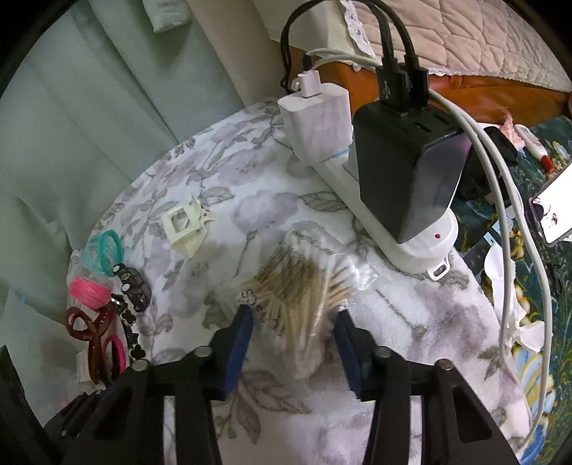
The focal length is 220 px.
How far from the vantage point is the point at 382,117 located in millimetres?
66

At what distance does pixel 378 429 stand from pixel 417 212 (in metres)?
0.086

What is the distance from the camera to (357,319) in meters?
0.125

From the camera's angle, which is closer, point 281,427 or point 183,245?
point 281,427

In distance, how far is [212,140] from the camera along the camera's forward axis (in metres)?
0.292

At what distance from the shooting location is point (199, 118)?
288 mm

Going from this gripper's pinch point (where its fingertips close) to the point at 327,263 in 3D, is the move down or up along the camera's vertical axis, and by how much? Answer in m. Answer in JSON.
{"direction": "up", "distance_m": 0.030}

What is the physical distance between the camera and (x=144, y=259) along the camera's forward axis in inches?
8.76

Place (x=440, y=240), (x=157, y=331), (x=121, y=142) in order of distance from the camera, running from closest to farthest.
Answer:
(x=440, y=240)
(x=157, y=331)
(x=121, y=142)

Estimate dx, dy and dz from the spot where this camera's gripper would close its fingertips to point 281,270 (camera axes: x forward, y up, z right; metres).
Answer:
(0.007, 0.025, -0.006)

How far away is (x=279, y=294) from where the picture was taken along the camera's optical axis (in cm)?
12.7

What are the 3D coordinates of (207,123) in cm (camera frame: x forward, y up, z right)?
(30.3, 21.6, -13.9)

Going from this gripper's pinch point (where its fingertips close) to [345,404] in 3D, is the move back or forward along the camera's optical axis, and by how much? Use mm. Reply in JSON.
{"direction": "back", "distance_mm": 27}

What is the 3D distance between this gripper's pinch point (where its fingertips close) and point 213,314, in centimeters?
6.8

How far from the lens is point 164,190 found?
0.275 metres

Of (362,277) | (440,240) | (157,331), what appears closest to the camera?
(440,240)

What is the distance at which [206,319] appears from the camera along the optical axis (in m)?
0.158

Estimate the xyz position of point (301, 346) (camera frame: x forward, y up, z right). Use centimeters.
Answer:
(11.1, -5.1, 0.6)

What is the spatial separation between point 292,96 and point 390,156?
0.091 m

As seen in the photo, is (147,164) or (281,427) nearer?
(281,427)

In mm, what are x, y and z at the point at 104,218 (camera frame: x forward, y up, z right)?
(335, 70, -391)

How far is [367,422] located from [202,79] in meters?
0.425

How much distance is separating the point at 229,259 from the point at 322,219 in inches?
3.21

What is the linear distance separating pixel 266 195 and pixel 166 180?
0.206 metres

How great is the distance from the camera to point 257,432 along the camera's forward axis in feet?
0.353

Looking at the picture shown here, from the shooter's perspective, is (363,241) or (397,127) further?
(363,241)

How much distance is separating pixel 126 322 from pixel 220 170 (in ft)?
0.642
